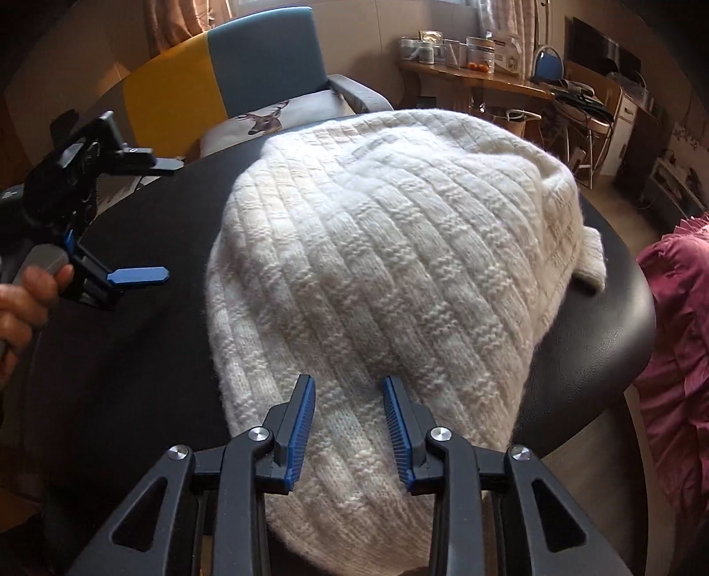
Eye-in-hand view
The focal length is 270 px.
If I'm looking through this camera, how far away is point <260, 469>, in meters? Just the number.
0.069
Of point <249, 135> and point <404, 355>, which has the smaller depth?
point <404, 355>
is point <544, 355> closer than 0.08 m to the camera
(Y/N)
N
